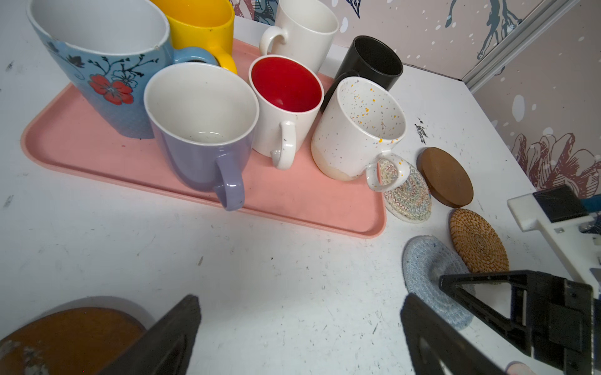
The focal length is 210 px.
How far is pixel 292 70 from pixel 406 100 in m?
0.32

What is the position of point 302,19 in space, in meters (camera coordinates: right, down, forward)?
(0.004, -0.214, 0.295)

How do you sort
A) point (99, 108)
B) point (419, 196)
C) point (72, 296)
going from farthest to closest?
point (419, 196) > point (99, 108) > point (72, 296)

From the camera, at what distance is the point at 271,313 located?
0.20m

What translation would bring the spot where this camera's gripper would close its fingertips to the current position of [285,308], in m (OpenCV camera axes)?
(-0.013, 0.062, 0.108)

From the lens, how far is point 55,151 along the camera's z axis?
199 mm

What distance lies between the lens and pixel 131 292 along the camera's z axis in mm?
172

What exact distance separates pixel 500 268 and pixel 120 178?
19.92 inches

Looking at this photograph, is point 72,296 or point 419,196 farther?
point 419,196

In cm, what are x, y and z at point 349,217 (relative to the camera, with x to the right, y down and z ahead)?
(6.4, 4.2, 27.1)

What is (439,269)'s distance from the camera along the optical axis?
28.0 centimetres

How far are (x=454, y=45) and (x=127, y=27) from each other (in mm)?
711

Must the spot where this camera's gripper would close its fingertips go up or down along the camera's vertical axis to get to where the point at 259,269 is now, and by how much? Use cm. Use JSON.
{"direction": "down", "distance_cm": 3.0}

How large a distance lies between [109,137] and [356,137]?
0.26 meters

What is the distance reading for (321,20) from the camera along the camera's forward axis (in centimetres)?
29.4

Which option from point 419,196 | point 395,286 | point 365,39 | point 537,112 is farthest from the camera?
point 537,112

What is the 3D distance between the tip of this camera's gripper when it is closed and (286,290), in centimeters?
12.7

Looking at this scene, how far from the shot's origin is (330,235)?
25.4cm

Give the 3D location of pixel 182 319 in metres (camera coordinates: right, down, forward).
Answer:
(-0.045, 0.049, 0.081)

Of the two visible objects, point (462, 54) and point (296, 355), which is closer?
point (296, 355)

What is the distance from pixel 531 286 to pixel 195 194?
323 mm

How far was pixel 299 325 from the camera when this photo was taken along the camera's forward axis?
19.9cm

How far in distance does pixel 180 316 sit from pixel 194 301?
11 mm

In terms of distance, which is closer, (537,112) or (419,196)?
(419,196)

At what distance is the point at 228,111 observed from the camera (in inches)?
8.81

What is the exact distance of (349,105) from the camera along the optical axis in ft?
0.91

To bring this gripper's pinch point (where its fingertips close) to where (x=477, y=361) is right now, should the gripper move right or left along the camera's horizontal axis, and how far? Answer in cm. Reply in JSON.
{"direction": "right", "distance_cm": 5.1}
